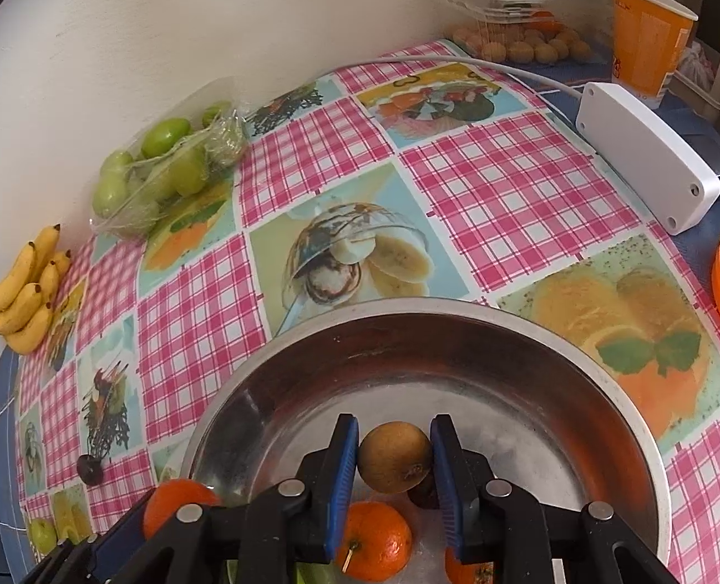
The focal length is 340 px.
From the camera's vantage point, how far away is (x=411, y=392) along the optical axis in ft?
0.515

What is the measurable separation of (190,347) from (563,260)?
0.244 metres

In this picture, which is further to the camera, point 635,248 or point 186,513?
point 635,248

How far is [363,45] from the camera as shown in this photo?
31.8 cm

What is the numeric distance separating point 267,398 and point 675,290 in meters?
0.237

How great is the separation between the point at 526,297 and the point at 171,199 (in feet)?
1.013

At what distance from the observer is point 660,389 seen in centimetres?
11.7

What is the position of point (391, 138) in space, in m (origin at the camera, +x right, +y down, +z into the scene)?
(0.022, -0.118, 0.242)

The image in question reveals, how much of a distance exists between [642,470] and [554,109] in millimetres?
263

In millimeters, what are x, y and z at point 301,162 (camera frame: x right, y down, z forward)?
(-48, -106, 260)

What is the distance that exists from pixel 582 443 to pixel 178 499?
0.171 meters

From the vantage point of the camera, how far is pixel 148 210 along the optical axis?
272mm

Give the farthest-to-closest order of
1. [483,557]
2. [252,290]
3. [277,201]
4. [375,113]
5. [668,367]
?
[375,113]
[277,201]
[252,290]
[668,367]
[483,557]

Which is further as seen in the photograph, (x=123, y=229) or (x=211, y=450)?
(x=123, y=229)

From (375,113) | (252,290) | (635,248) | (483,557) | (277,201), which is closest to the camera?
(483,557)

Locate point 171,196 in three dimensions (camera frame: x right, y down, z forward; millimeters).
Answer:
(-180, -96, 282)

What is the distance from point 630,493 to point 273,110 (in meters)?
0.426

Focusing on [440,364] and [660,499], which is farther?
[440,364]

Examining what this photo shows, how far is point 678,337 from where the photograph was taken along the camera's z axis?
0.124 meters

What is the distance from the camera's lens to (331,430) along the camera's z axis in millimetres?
161

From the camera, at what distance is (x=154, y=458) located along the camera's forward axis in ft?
0.620

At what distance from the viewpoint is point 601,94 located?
16.0cm

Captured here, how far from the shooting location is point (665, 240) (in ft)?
0.487
